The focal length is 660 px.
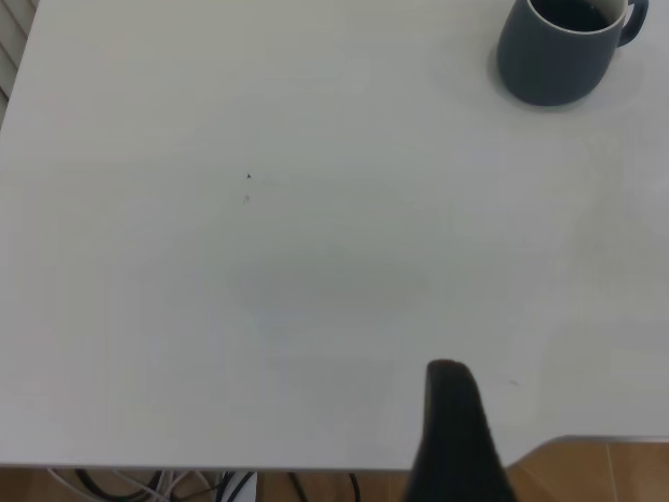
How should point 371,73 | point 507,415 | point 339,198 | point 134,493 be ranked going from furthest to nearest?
point 134,493, point 371,73, point 339,198, point 507,415

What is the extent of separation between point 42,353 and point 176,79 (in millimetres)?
266

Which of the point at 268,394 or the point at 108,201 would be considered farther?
the point at 108,201

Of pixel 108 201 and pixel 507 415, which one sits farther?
pixel 108 201

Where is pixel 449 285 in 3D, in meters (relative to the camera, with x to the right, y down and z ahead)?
(0.089, 0.027, 0.513)

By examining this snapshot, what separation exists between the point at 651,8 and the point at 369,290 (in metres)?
0.398

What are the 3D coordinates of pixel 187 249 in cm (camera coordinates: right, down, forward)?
(-11.7, -0.1, 52.9)

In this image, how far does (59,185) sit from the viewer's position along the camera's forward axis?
0.557 meters

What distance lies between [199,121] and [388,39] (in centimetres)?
19.2

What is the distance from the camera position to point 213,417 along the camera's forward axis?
471 mm

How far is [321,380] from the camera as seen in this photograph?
48.1 centimetres

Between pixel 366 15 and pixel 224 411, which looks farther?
pixel 366 15

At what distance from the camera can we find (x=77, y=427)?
1.541 feet

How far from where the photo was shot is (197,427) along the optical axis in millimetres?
468

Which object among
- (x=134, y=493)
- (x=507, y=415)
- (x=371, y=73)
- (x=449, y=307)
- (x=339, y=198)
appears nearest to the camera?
(x=507, y=415)

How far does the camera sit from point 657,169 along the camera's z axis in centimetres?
55.5

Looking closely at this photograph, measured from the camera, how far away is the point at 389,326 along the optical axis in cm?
49.9

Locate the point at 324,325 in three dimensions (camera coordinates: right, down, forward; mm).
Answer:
(-7, 56, 499)

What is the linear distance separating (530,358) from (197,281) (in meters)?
0.258

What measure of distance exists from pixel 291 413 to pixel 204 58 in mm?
337

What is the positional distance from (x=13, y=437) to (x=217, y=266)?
185mm

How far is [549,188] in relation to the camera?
1.801 ft

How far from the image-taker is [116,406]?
47.6 cm
